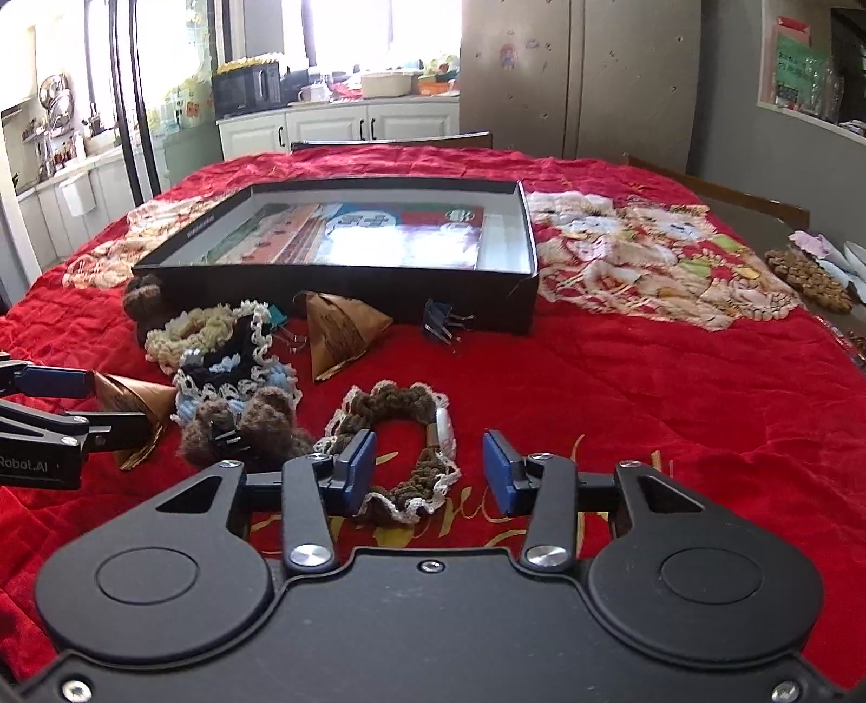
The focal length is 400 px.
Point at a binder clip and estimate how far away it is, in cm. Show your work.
Location: (440, 320)
Edge pixels: (437, 339), (452, 307)
Apparent size = sqrt((452 - 437)^2 + (339 - 307)^2) = 35 px
True size ≈ 2.2 cm
Distance = focal length * true size / apparent size = 400 * 2.2 / 35 = 25.1 cm
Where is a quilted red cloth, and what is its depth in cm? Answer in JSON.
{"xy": [753, 413], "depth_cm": 18.4}
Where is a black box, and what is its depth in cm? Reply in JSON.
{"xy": [497, 291], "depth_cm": 23.3}
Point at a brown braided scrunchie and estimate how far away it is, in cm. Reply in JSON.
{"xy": [422, 491], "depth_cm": 15.1}
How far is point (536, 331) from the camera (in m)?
0.25
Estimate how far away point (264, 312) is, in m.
0.21
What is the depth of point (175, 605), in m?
0.04
